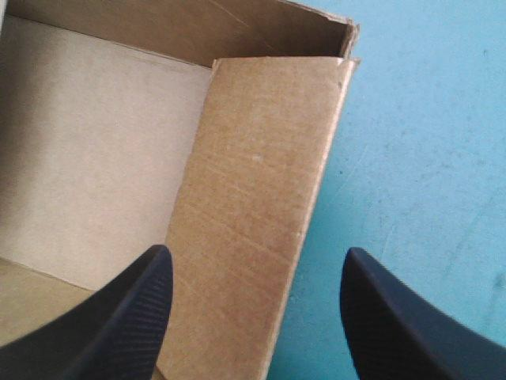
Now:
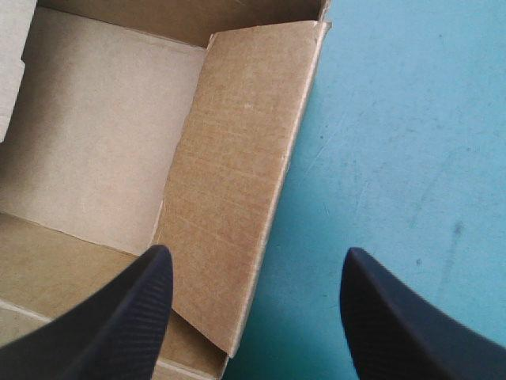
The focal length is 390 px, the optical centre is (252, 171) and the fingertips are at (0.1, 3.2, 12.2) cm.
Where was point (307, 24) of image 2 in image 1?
[328, 62]
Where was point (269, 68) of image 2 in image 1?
[281, 114]
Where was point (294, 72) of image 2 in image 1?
[312, 123]
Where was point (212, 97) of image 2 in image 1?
[215, 139]
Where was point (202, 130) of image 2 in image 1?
[205, 177]
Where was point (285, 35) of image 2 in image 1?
[301, 73]
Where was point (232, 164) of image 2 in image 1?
[238, 227]
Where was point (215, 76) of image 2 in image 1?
[219, 113]
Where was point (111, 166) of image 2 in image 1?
[102, 203]
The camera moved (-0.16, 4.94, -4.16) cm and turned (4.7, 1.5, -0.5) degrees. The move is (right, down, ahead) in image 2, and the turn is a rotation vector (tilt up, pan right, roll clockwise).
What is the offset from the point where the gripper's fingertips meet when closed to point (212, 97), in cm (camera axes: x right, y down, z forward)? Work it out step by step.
Same point in image 1: (215, 139)
Lens distortion: small
With the camera's turn undone = (215, 139) rotated by (-4.7, -1.5, 0.5) degrees = (205, 171)
Shift in y = 171 - 97 = 74 px
Pixels from centre = 171 - 171 = 0 px
Depth = (focal length × move down - pixels from centre × move ahead) / shift = (390 × 4.94 - 0 × (-4.16)) / 74 = (1926.6 - 0) / 74 = 1926.6 / 74 = 26.0 cm
Right of the camera = (x - centre x) × depth / focal length = (212 - 252) × 26.0 / 390 = -2.7 cm
Down from the camera = (y - centre y) × depth / focal length = (97 - 171) × 26.0 / 390 = -4.9 cm
From the fingertips = (right, down, depth) - fingertips = (-2.7, -4.9, 26.0) - (0.1, 3.2, 12.2) = (-2.8, -8.1, 13.8) cm
Would the fingertips close on that exact spot? no
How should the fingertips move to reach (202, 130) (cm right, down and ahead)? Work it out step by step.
Same point in image 1: (205, 177)
Lens distortion: small
With the camera's turn undone = (205, 177) rotated by (-4.7, -1.5, 0.5) degrees = (194, 209)
Shift in y = 209 - 130 = 79 px
Pixels from centre = 209 - 171 = 38 px
Depth = (focal length × move down - pixels from centre × move ahead) / shift = (390 × 4.94 - 38 × (-4.16)) / 79 = (1926.6 - (-158.08)) / 79 = 2084.68 / 79 = 26.4 cm
Right of the camera = (x - centre x) × depth / focal length = (202 - 252) × 26.4 / 390 = -3.4 cm
Down from the camera = (y - centre y) × depth / focal length = (130 - 171) × 26.4 / 390 = -2.8 cm
From the fingertips = (right, down, depth) - fingertips = (-3.4, -2.8, 26.4) - (0.1, 3.2, 12.2) = (-3.5, -6.0, 14.2) cm
Would the fingertips close on that exact spot? no
